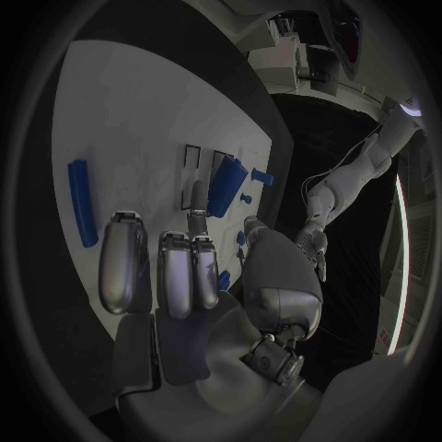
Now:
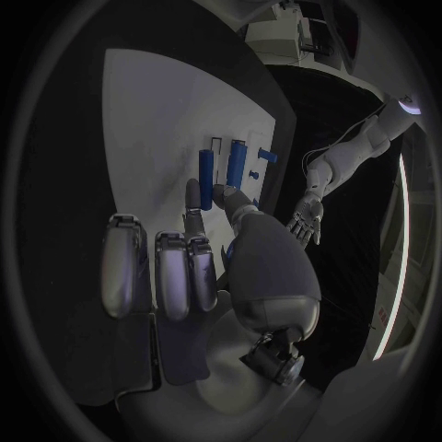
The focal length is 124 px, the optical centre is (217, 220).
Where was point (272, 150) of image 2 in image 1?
[268, 172]
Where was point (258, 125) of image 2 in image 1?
[252, 142]
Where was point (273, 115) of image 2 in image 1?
[269, 135]
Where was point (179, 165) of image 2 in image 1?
[142, 177]
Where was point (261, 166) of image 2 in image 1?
[256, 189]
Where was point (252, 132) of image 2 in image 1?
[245, 148]
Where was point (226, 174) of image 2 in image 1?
[207, 195]
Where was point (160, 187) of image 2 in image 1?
[117, 203]
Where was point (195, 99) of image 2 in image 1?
[169, 98]
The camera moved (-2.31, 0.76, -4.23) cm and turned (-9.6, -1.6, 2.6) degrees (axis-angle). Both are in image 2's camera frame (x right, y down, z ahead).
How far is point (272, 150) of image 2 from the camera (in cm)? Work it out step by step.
In image 1: (268, 172)
Lens distortion: too large to triangulate
Depth ≈ 36.4 cm
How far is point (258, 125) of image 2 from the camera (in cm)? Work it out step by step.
In image 1: (252, 142)
Lens distortion: too large to triangulate
Depth ≈ 24.3 cm
